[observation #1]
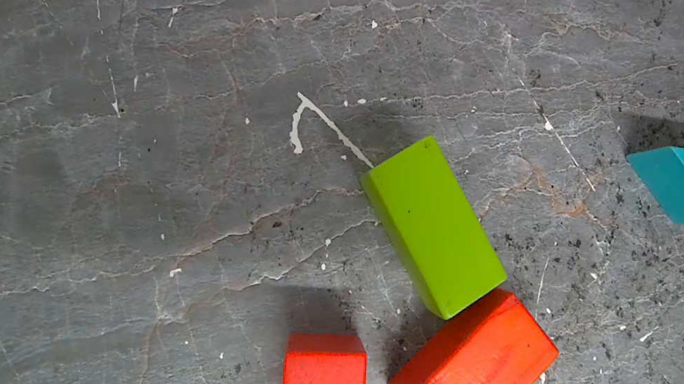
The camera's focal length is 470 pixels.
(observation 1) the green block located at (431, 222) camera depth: 7.0 inches
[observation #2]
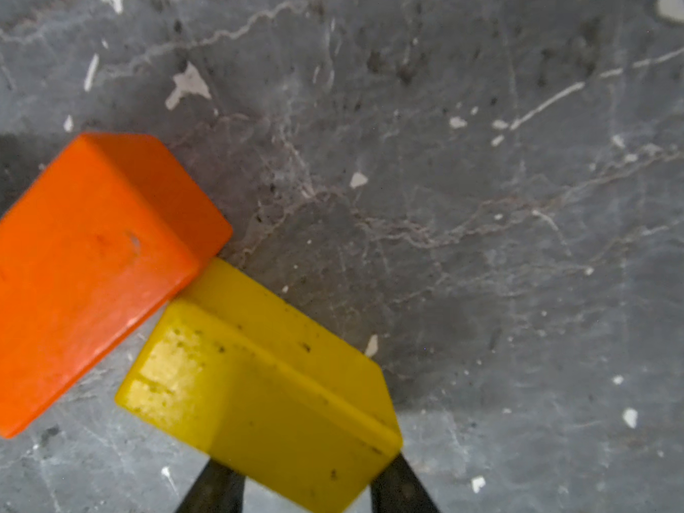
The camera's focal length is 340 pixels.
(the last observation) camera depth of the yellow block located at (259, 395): 2.8 inches
